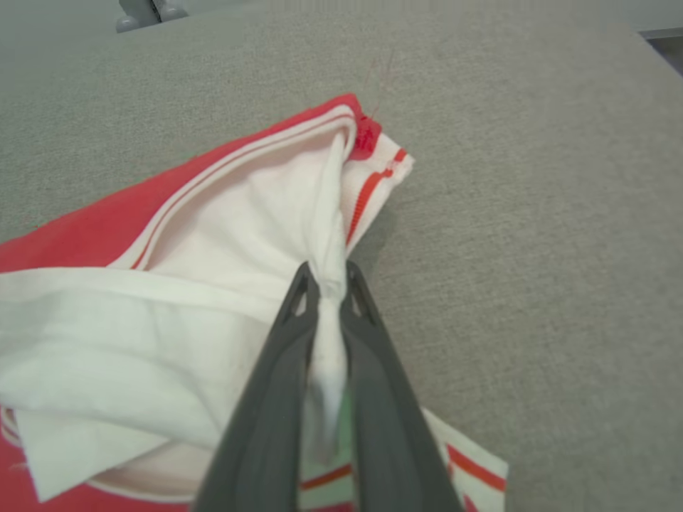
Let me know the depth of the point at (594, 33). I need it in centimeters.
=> The camera is separated from the point at (594, 33) by 22.4 cm.
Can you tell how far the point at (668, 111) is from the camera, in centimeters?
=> Judging by eye, the point at (668, 111) is 19.3 cm from the camera.
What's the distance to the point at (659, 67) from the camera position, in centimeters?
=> Judging by eye, the point at (659, 67) is 20.9 cm from the camera.
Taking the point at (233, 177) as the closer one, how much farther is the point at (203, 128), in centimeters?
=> The extra depth of the point at (203, 128) over the point at (233, 177) is 7.0 cm.
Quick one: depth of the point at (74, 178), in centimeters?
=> Relative to the camera, the point at (74, 178) sits at a depth of 19.0 cm.
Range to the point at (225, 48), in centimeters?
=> Looking through the camera, the point at (225, 48) is about 23.9 cm away.
